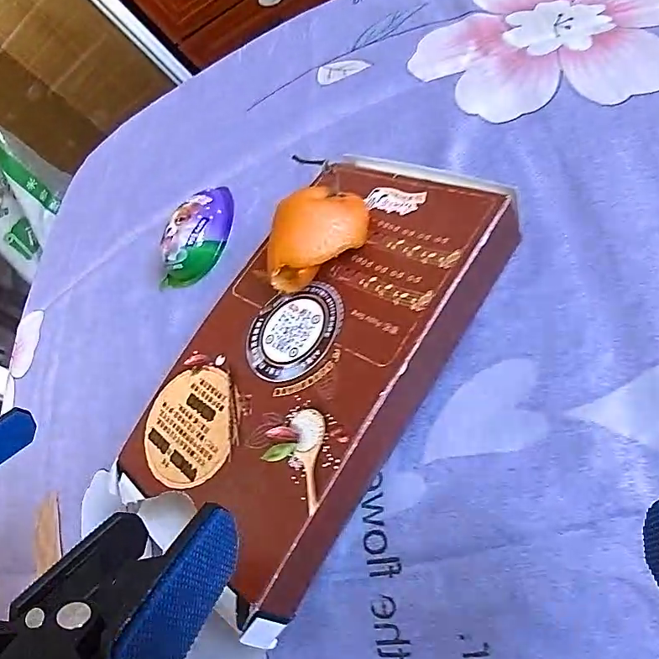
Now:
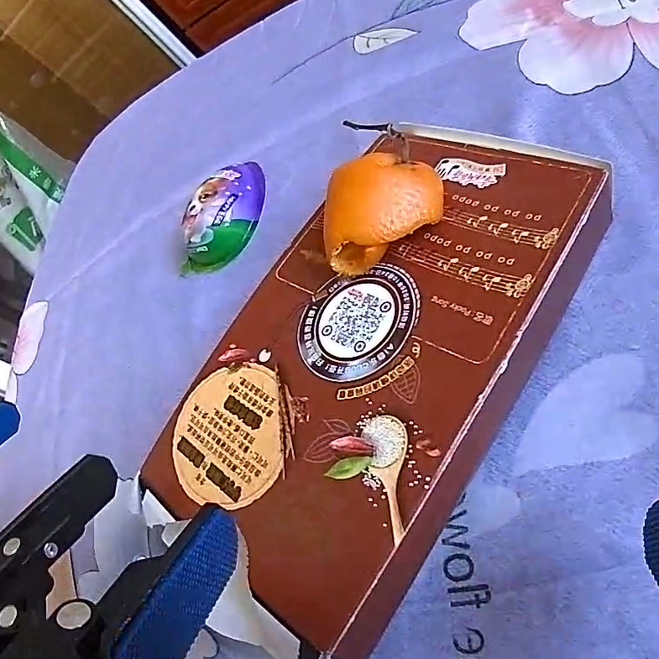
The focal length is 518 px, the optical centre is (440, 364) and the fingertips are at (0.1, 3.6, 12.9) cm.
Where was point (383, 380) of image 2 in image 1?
[309, 381]
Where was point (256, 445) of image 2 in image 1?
[210, 434]
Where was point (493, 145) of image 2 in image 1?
[418, 175]
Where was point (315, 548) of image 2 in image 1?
[250, 518]
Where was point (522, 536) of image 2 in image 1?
[426, 516]
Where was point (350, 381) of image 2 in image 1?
[284, 381]
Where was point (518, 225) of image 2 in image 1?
[428, 247]
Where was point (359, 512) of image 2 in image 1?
[285, 488]
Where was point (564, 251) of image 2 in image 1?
[462, 270]
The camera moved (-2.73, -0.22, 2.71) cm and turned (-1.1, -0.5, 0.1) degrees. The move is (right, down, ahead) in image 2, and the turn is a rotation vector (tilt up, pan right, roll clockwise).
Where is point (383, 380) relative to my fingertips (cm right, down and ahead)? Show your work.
In image 1: (309, 381)
Lens distortion: small
Without the rotation = (309, 381) rotated by (1.1, 0.5, -0.1) degrees = (314, 371)
Disparity in x = 314 - 383 = -69 px
Pixels from centre = 314 - 440 = -126 px
Depth = (focal length * move right - pixels from centre * move ahead) / disparity = (518 * (-2.73) - (-126) * 2.71) / (-69) = (-1414.14 - (-341.46)) / (-69) = -1072.68 / (-69) = 15.5 cm
Right of the camera = (x - centre x) * depth / focal length = (383 - 440) * 15.5 / 518 = -1.7 cm
Down from the camera = (y - centre y) * depth / focal length = (380 - 364) * 15.5 / 518 = 0.5 cm
Offset = (right, down, depth) - fingertips = (-1.7, 0.5, 15.5) - (0.1, 3.6, 12.9) = (-1.8, -3.1, 2.6) cm
If I closed now, would that point be between the fingertips? no
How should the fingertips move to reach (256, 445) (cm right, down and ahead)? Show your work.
In image 1: (210, 434)
Lens distortion: too large to triangulate
Depth: about 15.3 cm
Right of the camera: about -5.7 cm
Down from the camera: about 2.5 cm
Offset = (right, down, depth) - fingertips = (-5.7, 2.5, 15.3) - (0.1, 3.6, 12.9) = (-5.8, -1.1, 2.4) cm
If I closed now, would that point be between the fingertips? no
